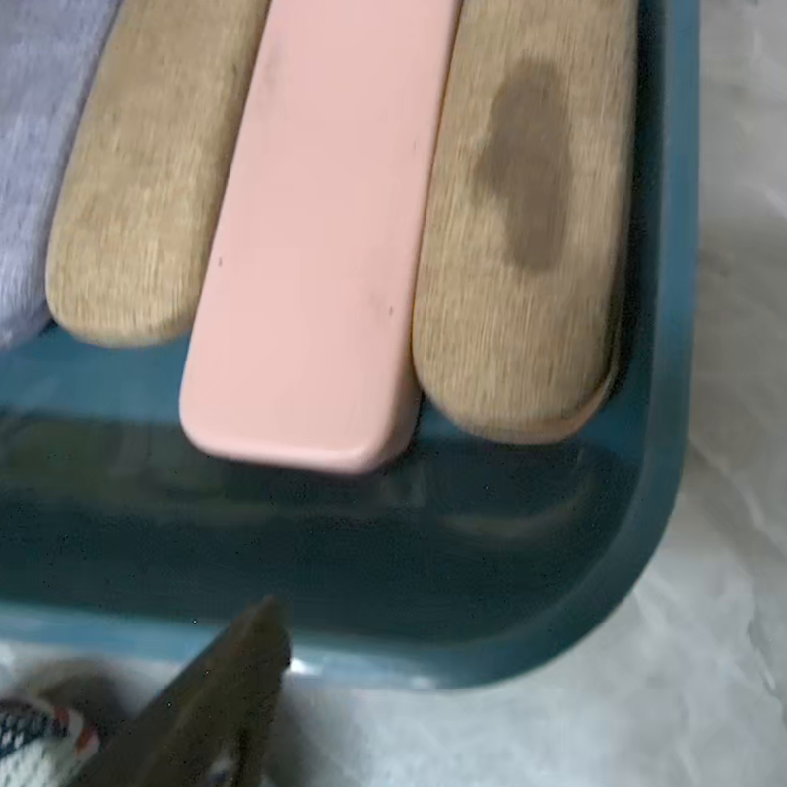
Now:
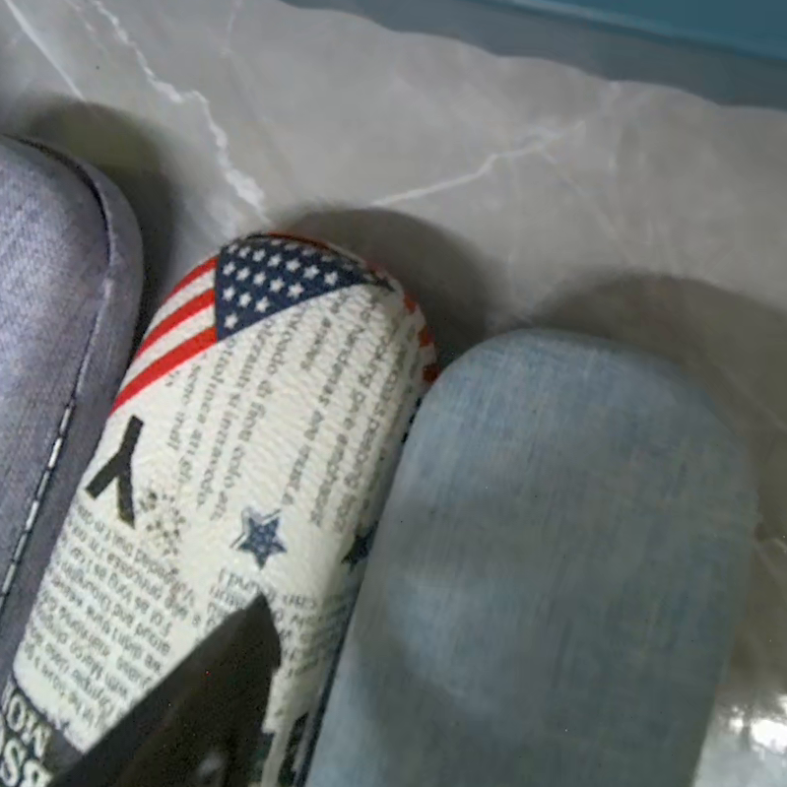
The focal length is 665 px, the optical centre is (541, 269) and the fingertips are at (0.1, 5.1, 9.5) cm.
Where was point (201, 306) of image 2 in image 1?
out of view
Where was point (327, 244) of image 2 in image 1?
[32, 703]
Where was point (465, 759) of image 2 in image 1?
out of view
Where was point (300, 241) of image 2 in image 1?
[13, 707]
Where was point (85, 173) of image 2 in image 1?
out of view
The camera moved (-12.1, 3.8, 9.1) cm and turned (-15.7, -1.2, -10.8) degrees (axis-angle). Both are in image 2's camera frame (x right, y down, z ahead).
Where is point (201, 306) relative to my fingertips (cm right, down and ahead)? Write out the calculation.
Match in image 1: out of view, so can't triangulate
Depth by eye ≈ 12.5 cm
Right of the camera = (x - centre x) * depth / focal length = (201 - 541) * 12.5 / 665 = -6.4 cm
Down from the camera = (y - centre y) * depth / focal length = (306 - 269) * 12.5 / 665 = 0.7 cm
Offset = (right, down, depth) - fingertips = (-6.4, 0.7, 12.5) - (0.1, 5.1, 9.5) = (-6.5, -4.4, 3.0) cm
Between the fingers? no
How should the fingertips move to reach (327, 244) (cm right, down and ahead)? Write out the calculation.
Match in image 1: (32, 703)
Lens distortion: small
Corrected for the turn = (32, 703) rotated by (15.7, 1.2, 10.8) degrees = (58, 390)
Disparity in x = 58 - 327 = -269 px
Pixels from centre = 58 - 541 = -483 px
Depth = (focal length * move right - pixels from centre * move ahead) / disparity = (665 * (-12.1) - (-483) * 9.1) / (-269) = (-8046.5 - (-4395.3)) / (-269) = -3651.2 / (-269) = 13.6 cm
Right of the camera = (x - centre x) * depth / focal length = (327 - 541) * 13.6 / 665 = -4.4 cm
Down from the camera = (y - centre y) * depth / focal length = (244 - 269) * 13.6 / 665 = -0.5 cm
Offset = (right, down, depth) - fingertips = (-4.4, -0.5, 13.6) - (0.1, 5.1, 9.5) = (-4.5, -5.6, 4.1) cm
Between the fingers? no
